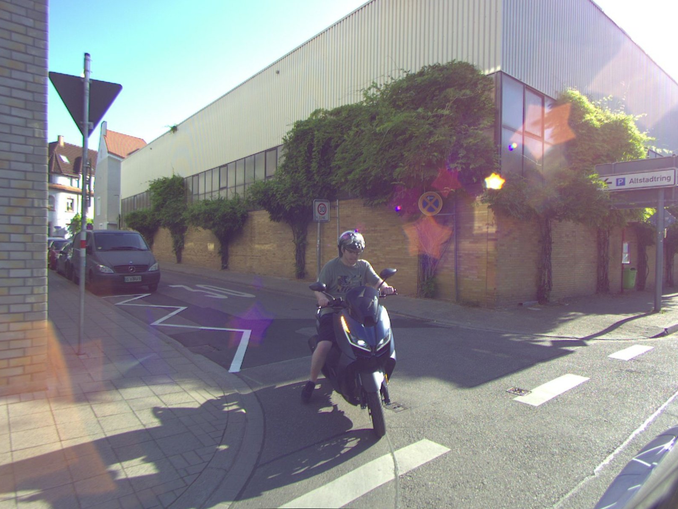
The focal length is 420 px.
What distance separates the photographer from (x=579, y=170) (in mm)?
10976

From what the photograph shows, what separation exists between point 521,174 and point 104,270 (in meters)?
11.3

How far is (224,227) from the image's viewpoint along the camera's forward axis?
19287mm

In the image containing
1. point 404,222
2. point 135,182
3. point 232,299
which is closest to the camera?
point 232,299

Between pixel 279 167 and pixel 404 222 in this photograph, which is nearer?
pixel 404 222

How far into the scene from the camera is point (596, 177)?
10.4 m

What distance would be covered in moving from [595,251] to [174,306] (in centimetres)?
1282

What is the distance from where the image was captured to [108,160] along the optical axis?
41809 millimetres

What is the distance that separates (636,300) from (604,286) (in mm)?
1615

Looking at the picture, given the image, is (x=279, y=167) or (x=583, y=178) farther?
(x=279, y=167)

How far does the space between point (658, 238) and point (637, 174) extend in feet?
23.8

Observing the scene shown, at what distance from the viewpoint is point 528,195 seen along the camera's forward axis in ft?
34.4

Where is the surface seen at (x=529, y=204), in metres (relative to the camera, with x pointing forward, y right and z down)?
(10.27, 4.46, -1.14)

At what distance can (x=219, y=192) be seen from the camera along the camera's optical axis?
2169 cm

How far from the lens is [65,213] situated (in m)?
53.9

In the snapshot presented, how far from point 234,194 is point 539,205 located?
46.5 ft

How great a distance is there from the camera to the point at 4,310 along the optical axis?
3.69 meters

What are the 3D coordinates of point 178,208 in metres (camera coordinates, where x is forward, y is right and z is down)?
(24.60, -9.67, -2.67)

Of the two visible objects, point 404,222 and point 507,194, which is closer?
point 507,194

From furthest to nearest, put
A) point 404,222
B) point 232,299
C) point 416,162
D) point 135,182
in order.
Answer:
point 135,182
point 404,222
point 232,299
point 416,162

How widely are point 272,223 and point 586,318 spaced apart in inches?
467

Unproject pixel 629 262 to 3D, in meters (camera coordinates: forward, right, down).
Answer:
(16.23, 10.57, 0.28)

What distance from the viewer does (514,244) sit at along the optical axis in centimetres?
1063
